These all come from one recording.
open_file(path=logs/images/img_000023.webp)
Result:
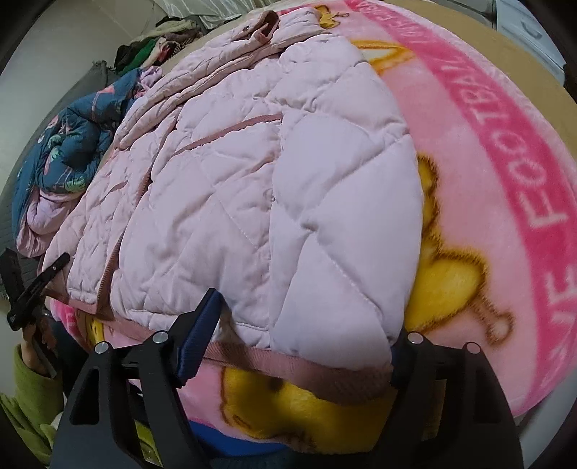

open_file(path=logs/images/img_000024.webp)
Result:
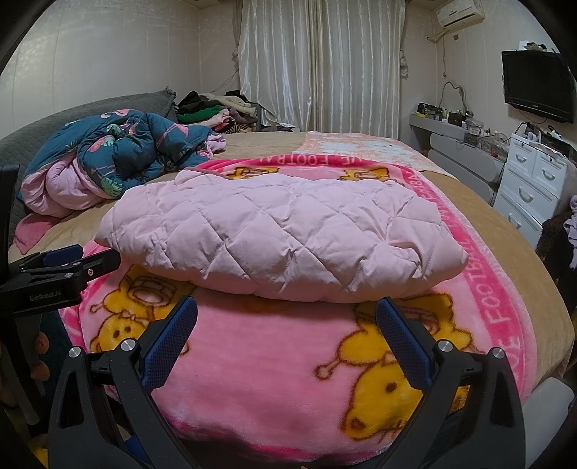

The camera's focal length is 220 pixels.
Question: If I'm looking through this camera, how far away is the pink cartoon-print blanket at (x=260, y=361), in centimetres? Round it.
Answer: Close to 23 cm.

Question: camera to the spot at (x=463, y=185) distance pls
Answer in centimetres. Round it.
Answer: Approximately 68 cm.

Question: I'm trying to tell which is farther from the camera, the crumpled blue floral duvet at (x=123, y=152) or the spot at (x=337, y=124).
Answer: The spot at (x=337, y=124) is farther.

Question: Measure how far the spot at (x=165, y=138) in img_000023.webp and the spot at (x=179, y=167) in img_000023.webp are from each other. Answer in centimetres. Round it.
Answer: I get 12 cm.

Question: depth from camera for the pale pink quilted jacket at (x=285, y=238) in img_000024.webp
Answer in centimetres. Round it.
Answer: The camera is 27 cm from the pale pink quilted jacket at (x=285, y=238) in img_000024.webp.

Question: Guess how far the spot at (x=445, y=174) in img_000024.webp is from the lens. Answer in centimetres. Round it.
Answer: About 77 cm from the camera.

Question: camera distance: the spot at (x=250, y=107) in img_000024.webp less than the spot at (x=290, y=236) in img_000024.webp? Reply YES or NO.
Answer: NO.

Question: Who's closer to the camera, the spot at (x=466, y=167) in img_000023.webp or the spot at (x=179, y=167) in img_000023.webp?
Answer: That's the spot at (x=466, y=167) in img_000023.webp.

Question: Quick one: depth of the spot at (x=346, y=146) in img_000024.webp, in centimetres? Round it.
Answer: Its depth is about 116 cm.

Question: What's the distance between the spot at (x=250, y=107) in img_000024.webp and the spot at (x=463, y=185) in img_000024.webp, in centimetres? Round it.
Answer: ~234 cm

